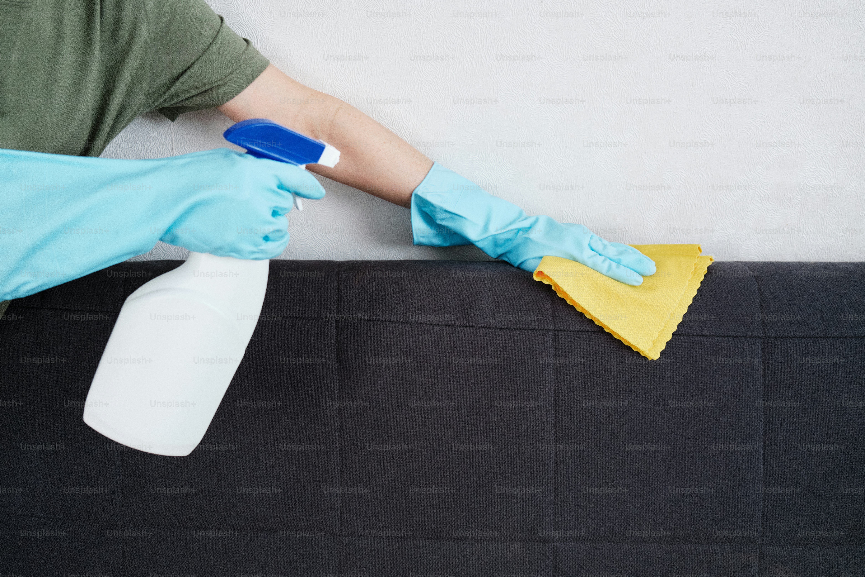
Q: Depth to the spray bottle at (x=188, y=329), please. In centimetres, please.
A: 51.9
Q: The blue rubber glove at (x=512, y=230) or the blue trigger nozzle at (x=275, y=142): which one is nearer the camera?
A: blue trigger nozzle
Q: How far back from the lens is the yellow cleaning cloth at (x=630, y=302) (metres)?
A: 0.657
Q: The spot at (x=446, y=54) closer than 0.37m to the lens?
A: no
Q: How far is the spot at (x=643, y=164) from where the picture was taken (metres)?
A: 0.752
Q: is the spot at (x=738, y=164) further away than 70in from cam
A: no
